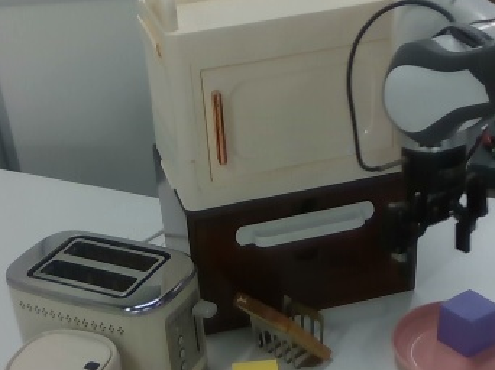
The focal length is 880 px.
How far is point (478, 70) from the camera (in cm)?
78.7
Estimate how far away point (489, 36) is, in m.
0.859
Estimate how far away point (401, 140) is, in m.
1.013
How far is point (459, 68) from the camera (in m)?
0.802
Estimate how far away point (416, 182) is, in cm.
102.8
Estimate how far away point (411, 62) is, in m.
0.841
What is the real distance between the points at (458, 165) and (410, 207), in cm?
7.3
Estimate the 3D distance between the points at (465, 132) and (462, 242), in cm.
17.8
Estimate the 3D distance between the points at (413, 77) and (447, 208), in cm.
27.1
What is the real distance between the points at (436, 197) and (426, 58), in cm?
25.6
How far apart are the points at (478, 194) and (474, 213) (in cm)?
2.8
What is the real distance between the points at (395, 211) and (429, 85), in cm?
22.6
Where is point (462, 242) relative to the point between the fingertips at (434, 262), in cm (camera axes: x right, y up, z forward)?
3.7, 2.6, 0.8
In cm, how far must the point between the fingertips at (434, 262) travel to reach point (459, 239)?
4.6
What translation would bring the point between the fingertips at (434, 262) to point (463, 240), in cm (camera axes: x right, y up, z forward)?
3.8, 2.8, 0.4
